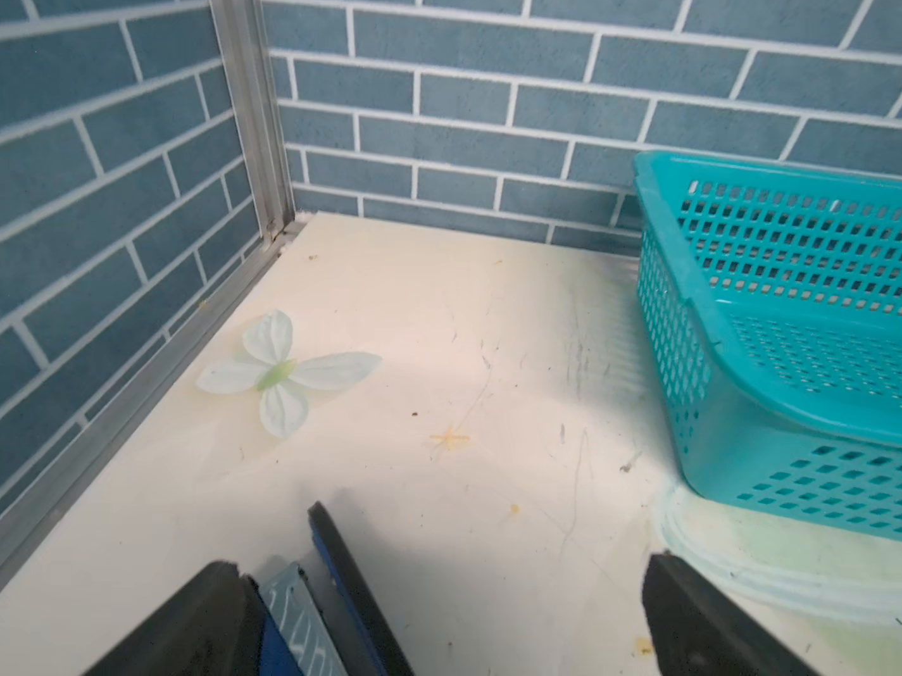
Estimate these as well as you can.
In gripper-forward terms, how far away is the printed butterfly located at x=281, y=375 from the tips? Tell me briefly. 18.1 cm.
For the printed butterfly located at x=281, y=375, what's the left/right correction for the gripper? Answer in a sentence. My estimate is 10.9 cm left.
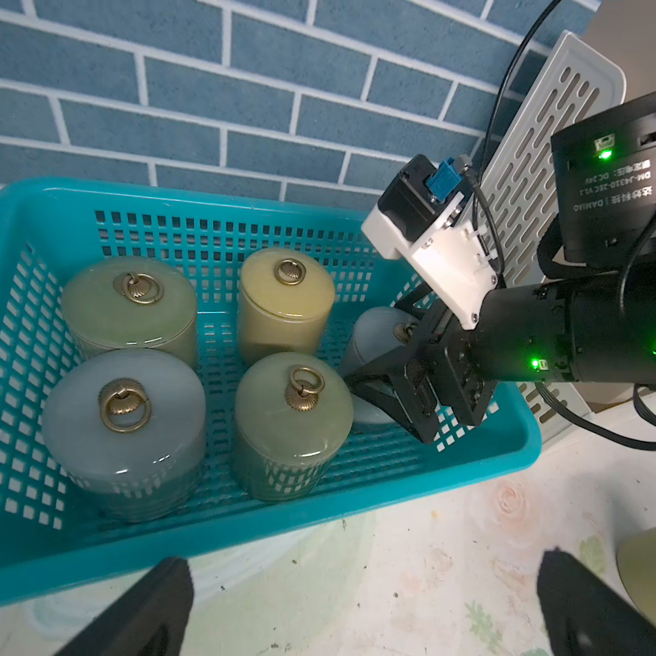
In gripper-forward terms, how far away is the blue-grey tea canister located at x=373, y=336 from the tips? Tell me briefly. 20.1 cm.
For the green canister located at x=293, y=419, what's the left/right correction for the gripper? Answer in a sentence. My estimate is 4.5 cm left.
